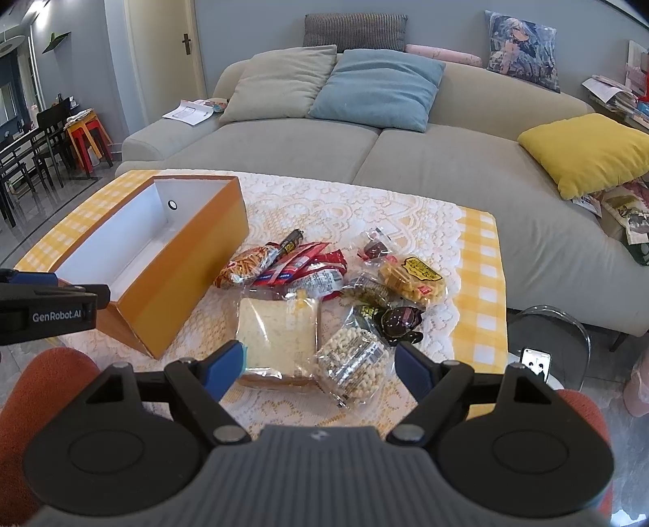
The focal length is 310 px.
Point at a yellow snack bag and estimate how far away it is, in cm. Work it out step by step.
Location: (413, 276)
Opposite edges: (383, 260), (445, 299)
Span in the image = sqrt((445 - 383)^2 + (299 - 260)^2) = 73 px
Actual span ≈ 9.8 cm
Depth = focal length * actual span / span in the image = 310 * 9.8 / 73 = 41.6 cm
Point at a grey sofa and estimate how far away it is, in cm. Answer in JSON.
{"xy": [364, 150], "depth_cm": 83.2}
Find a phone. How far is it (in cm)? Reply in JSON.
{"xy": [535, 361], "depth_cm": 44.7}
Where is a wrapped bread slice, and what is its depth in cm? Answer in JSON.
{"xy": [278, 337], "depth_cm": 34.3}
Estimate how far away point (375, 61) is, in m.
0.944
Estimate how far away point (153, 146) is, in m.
0.958
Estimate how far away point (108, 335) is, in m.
0.376
